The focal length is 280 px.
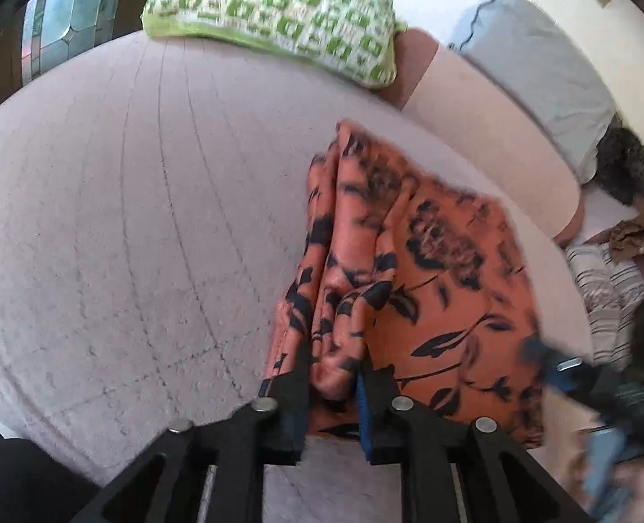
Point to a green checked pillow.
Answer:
[285, 17]

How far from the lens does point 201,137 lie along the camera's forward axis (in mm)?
183

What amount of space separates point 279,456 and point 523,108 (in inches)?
34.66

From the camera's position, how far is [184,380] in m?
0.094

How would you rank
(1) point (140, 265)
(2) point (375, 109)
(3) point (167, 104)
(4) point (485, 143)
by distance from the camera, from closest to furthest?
(1) point (140, 265) < (3) point (167, 104) < (2) point (375, 109) < (4) point (485, 143)

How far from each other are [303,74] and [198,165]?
0.328 metres

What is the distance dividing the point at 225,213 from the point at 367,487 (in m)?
0.165

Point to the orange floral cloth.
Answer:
(443, 287)

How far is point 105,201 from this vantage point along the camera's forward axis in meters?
0.117

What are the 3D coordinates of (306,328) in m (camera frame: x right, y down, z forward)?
(-0.006, 0.028, 0.113)

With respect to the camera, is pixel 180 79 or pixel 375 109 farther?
pixel 375 109

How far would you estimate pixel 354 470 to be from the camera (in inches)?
4.05

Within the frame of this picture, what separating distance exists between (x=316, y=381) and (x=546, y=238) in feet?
2.473

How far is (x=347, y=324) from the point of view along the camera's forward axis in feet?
0.353

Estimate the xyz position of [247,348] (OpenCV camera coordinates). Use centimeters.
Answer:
(-3.3, 3.8, 11.4)

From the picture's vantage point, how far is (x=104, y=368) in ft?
0.259

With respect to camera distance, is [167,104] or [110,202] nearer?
[110,202]

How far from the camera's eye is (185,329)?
10.6 cm

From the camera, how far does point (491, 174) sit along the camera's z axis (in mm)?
570

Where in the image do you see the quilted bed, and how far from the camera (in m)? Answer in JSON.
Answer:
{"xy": [128, 219], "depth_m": 0.119}
